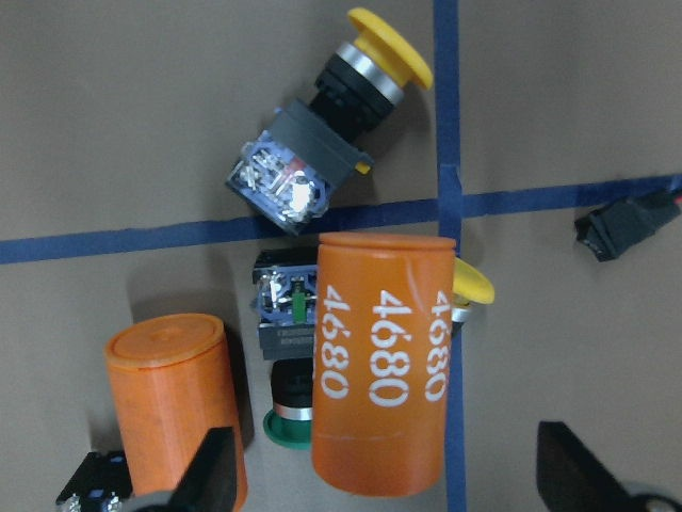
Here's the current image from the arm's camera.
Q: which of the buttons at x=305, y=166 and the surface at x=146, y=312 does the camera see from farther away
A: the surface at x=146, y=312
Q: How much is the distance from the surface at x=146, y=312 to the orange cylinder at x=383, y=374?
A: 12.5 centimeters
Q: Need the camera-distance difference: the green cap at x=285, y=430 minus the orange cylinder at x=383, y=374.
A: 6.0 centimeters
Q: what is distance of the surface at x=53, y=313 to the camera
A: 21.6 centimeters
